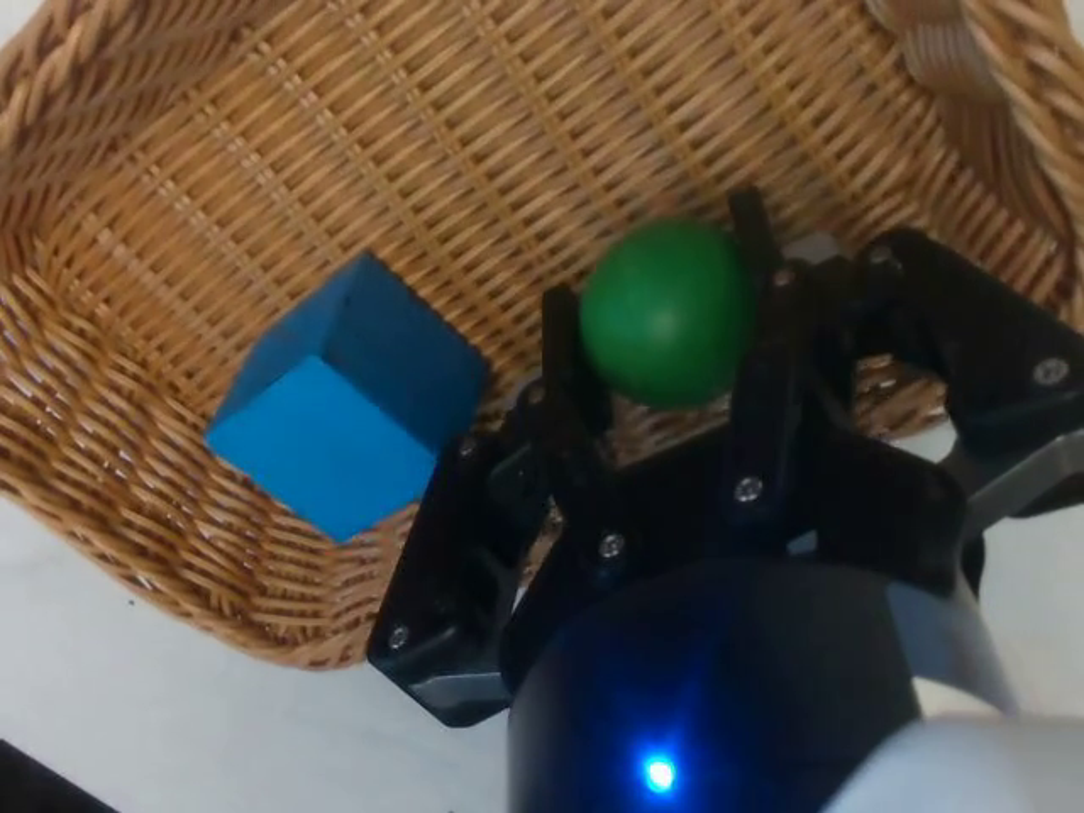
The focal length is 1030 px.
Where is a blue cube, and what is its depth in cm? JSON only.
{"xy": [344, 405], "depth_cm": 26.2}
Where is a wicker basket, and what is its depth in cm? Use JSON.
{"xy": [205, 153], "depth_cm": 28.5}
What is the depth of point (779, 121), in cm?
25.7
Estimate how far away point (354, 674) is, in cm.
44.8
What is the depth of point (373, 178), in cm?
28.1
